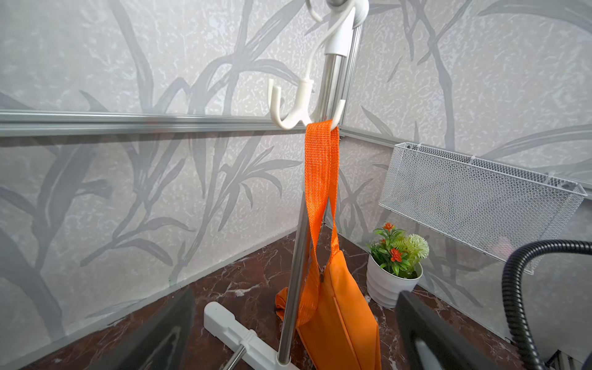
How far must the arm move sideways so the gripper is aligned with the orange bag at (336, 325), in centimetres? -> 5 cm to the right, more or less.
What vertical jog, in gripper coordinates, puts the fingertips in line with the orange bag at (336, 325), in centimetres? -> For the arm to point straight at the orange bag at (336, 325), its up/down shift in the end effector's frame is 19 cm down.
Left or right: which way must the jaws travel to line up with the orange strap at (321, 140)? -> Confirmed: right.
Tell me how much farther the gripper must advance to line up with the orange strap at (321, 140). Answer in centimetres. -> 13 cm.
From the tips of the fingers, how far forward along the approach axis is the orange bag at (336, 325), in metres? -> Around 0.10 m to go.
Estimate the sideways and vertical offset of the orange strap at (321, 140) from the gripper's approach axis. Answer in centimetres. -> It's 3 cm to the right and 3 cm up in the gripper's frame.
